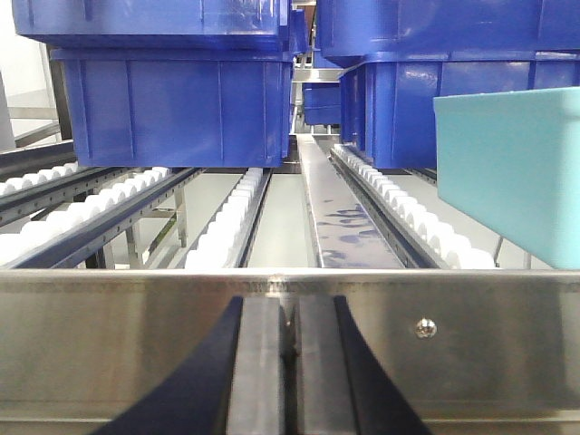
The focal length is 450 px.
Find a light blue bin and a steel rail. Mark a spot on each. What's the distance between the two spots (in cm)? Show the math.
Light blue bin: pixel (513, 172), depth: about 31.1 cm
Steel rail: pixel (453, 344), depth: about 20.1 cm
Offset in the image plane: about 11.7 cm
Depth offset = 31.1 - 20.1 = 11.0 cm
Straight-line distance = sqrt(offset in the image plane^2 + depth offset^2) = sqrt(11.7^2 + 11.0^2) = 16.1 cm
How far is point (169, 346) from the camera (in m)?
0.201
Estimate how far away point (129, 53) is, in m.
0.647
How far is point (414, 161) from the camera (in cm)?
68.0
